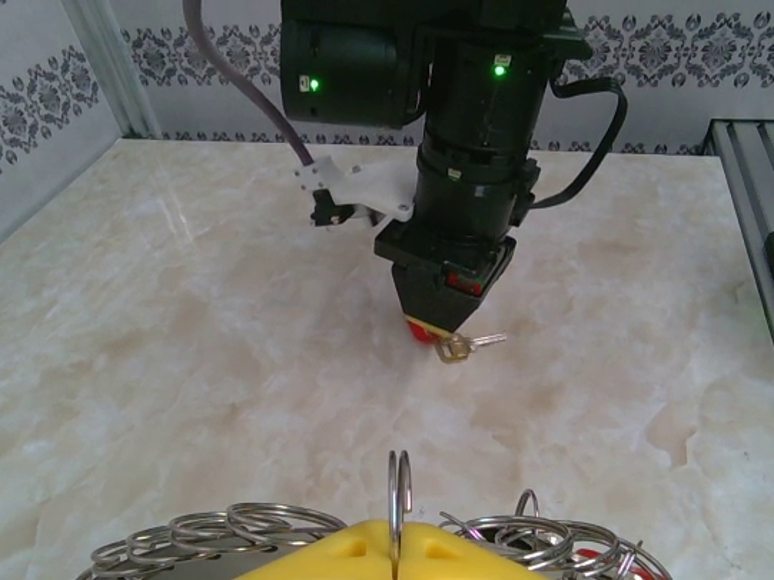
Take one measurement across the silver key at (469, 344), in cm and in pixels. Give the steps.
Real span ≈ 5.3 cm
Endpoints: (438, 352), (506, 335)
Span in pixels = sqrt((506 - 438)^2 + (352 - 335)^2) = 70 px
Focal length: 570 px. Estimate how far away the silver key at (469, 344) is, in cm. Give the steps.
Distance from the camera = focal length * real span / span in pixels = 570 * 5.3 / 70 = 43.2 cm
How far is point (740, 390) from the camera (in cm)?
36.3
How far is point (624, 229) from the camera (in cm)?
49.1
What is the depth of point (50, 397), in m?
0.42
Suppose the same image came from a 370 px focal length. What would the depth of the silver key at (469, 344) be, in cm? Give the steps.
Distance from the camera = focal length * real span / span in pixels = 370 * 5.3 / 70 = 28.0 cm
